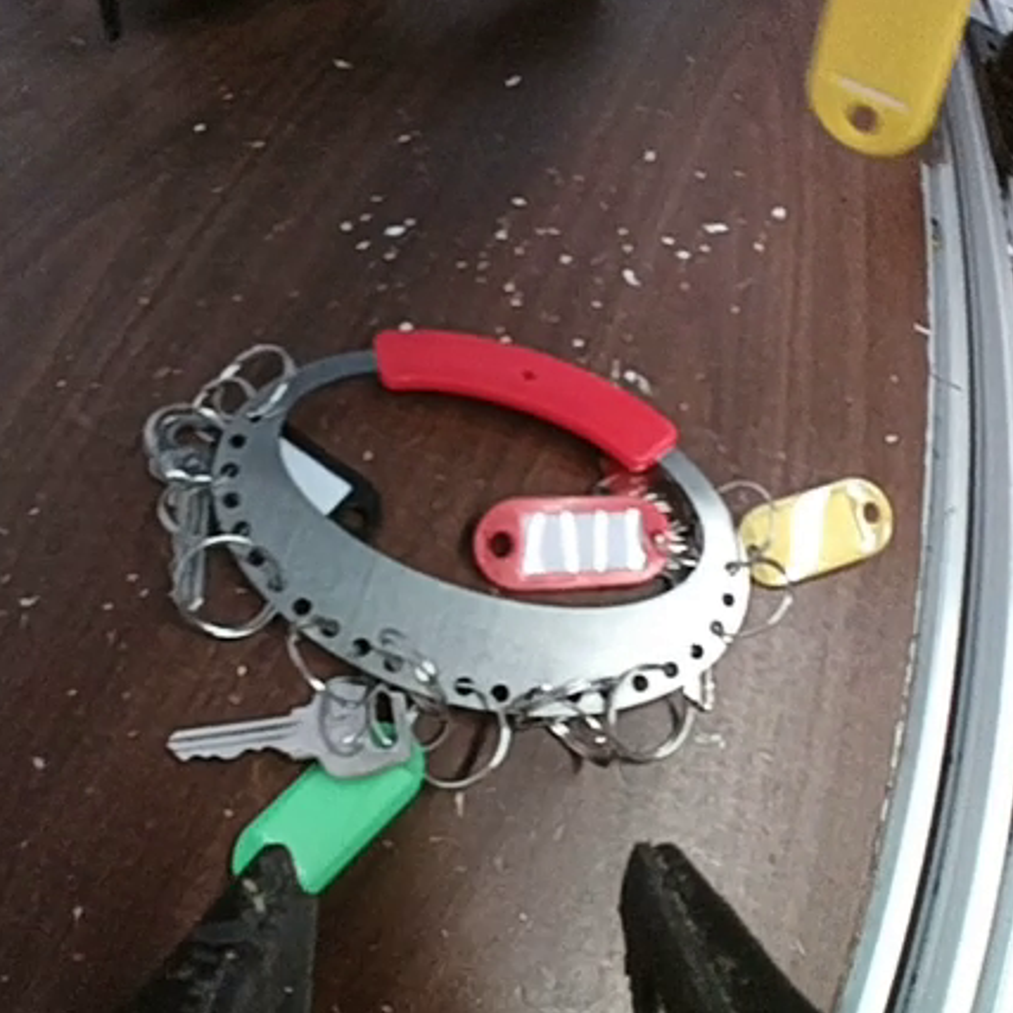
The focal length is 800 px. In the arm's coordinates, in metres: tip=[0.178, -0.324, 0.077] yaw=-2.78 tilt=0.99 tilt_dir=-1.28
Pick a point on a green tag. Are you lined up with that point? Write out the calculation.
Green tag: pixel (326, 817)
Going straight down, the gripper lands at: (435, 891)
Error right in the picture ≈ -0.023 m
Error up in the picture ≈ 0.015 m
Picture right, in the arm's axes = (cos(yaw), sin(yaw)) = (cos(-2.78), sin(-2.78)) = (-0.935, -0.354)
Picture up, in the arm's axes = (-sin(yaw), cos(yaw)) = (0.354, -0.935)
Move = error right × picture right + error up × picture up = -0.023 × (-0.935, -0.354) + 0.015 × (0.354, -0.935) = (0.027, -0.006) m
Target = tip + move = (0.178, -0.324) + (0.027, -0.006) = (0.205, -0.330) m
Distance to move = √(0.027² + (-0.006)²) = 0.028 m
Lined up (within 0.02 m)? 0.028 ≥ 0.02, so no
